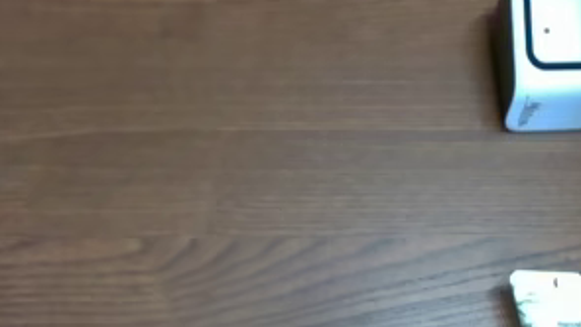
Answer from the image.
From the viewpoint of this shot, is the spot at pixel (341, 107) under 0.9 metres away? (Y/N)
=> Y.
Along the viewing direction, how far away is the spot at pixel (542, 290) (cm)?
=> 42.5
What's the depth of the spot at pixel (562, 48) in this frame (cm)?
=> 46.9
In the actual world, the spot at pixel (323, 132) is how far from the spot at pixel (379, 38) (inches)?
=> 4.0
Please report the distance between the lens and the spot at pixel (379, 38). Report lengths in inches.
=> 22.0
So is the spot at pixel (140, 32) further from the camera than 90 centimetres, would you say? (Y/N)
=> N.
